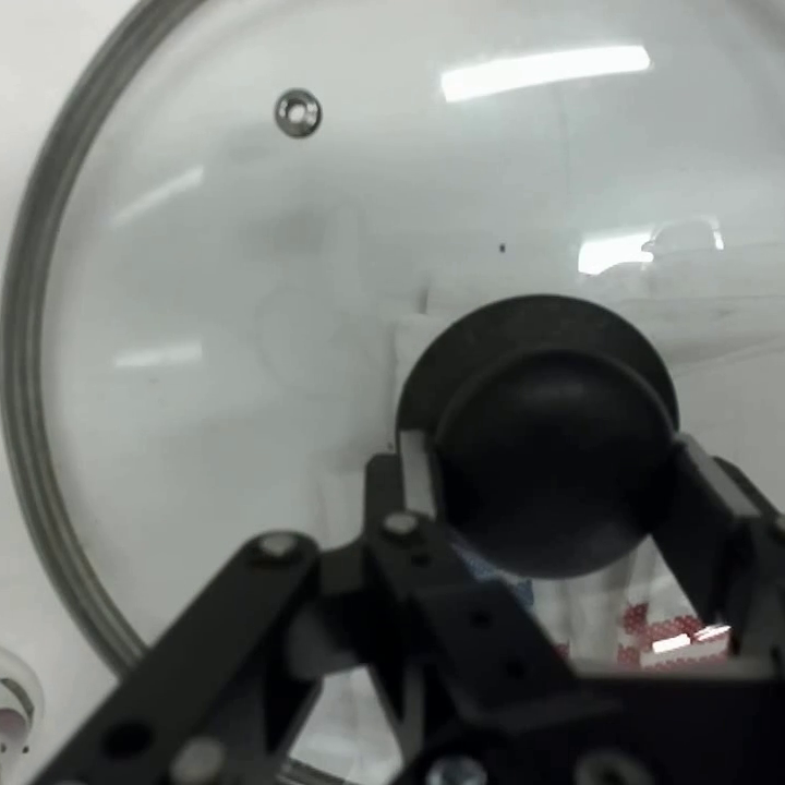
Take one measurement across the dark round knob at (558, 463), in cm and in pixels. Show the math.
Actual size ≈ 4.3 cm
Endpoints: (438, 426), (650, 491)
Apparent size = √((650 − 438)² + (491 − 426)²) = 222 px
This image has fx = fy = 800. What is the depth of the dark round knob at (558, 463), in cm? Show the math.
Depth = focal length × actual size ÷ apparent size = 800 × 4.3 ÷ 222 = 15.5 cm
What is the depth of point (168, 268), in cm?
21.7
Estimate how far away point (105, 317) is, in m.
0.220
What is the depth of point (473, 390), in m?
0.150
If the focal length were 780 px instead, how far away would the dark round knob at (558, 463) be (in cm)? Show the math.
Depth = focal length × actual size ÷ apparent size = 780 × 4.3 ÷ 222 = 15.1 cm
